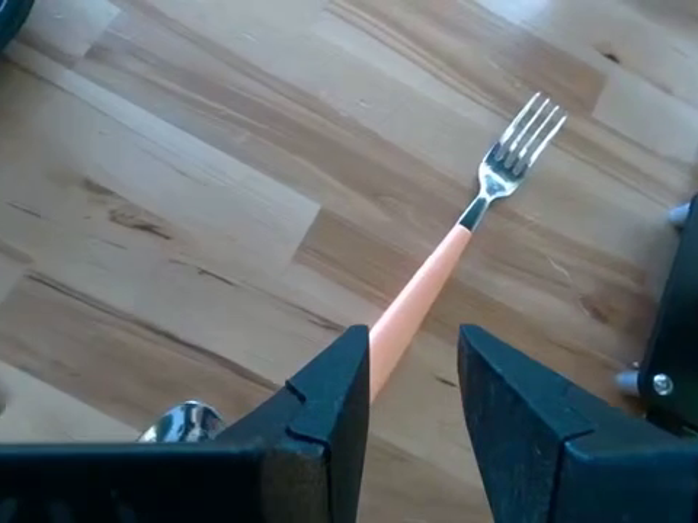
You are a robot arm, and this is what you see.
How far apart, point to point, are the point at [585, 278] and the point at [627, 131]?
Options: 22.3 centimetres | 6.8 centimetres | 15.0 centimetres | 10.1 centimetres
10.1 centimetres
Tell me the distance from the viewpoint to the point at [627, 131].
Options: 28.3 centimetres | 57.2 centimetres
28.3 centimetres
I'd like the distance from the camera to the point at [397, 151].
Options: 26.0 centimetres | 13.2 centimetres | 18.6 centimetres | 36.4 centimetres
26.0 centimetres
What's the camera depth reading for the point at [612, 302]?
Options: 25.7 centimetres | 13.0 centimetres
25.7 centimetres
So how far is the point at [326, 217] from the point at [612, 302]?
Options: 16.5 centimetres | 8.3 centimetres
16.5 centimetres
